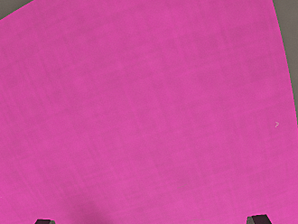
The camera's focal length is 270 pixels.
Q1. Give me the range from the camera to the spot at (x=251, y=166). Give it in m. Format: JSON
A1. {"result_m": 0.158}

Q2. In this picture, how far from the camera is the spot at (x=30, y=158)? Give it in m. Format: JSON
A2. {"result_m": 0.161}

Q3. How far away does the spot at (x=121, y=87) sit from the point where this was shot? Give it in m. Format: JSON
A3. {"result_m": 0.145}

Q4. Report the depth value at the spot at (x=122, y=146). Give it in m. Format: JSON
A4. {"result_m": 0.156}

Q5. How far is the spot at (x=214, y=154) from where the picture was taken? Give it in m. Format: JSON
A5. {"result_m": 0.156}

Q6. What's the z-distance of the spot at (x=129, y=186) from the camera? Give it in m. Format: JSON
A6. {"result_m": 0.165}

